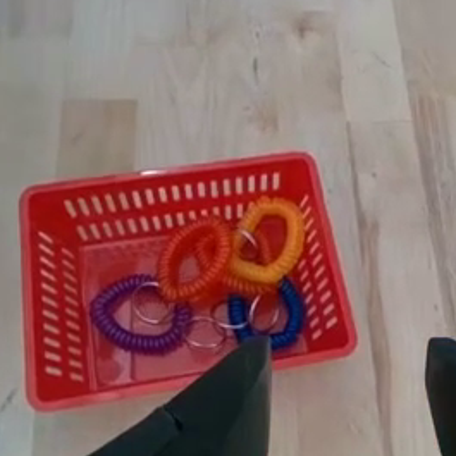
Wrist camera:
<question>How wide does the hand have to open to take the orange coil located at (210, 228), in inches?</question>
<answer>Approximately 1.8 inches</answer>
<question>Looking at this photo, what's the depth of the red basket located at (98, 221), in inches?</question>
<answer>Approximately 12.3 inches</answer>
<question>Along the viewing direction, how far away is the orange coil located at (210, 228), in inches?</question>
<answer>Approximately 12.7 inches</answer>
